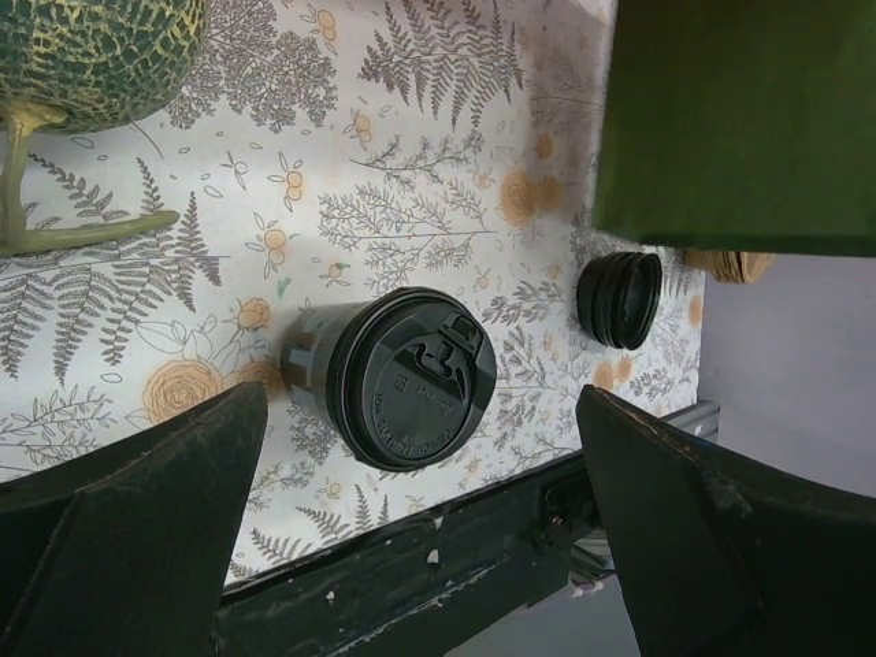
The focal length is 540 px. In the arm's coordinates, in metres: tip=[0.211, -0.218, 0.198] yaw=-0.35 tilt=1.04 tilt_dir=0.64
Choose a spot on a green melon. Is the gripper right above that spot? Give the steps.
Green melon: pixel (86, 65)
Where the gripper would land: (190, 348)
Error right in the picture ≈ -0.063 m
Error up in the picture ≈ 0.095 m
Picture right, in the arm's axes = (cos(yaw), sin(yaw)) = (cos(-0.35), sin(-0.35)) = (0.939, -0.343)
Picture up, in the arm's axes = (-sin(yaw), cos(yaw)) = (0.343, 0.939)
Move = error right × picture right + error up × picture up = -0.063 × (0.939, -0.343) + 0.095 × (0.343, 0.939) = (-0.027, 0.111) m
New position = tip + move = (0.211, -0.218) + (-0.027, 0.111) = (0.184, -0.107) m
Length of the move = √((-0.027)² + 0.111²) = 0.114 m
Lined up (within 0.02 m)? 0.114 ≥ 0.02, so no
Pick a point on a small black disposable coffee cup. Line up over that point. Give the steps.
Small black disposable coffee cup: pixel (397, 368)
Where the gripper would land: (190, 348)
Error right in the picture ≈ 0.054 m
Error up in the picture ≈ -0.005 m
Picture right, in the arm's axes = (cos(yaw), sin(yaw)) = (cos(-0.35), sin(-0.35)) = (0.939, -0.343)
Picture up, in the arm's axes = (-sin(yaw), cos(yaw)) = (0.343, 0.939)
Move = error right × picture right + error up × picture up = 0.054 × (0.939, -0.343) + (-0.005) × (0.343, 0.939) = (0.049, -0.023) m
New position = tip + move = (0.211, -0.218) + (0.049, -0.023) = (0.260, -0.241) m
Length of the move = √(0.049² + (-0.023)²) = 0.054 m
Lined up to begin with (within 0.02 m)? 0.054 ≥ 0.02, so no
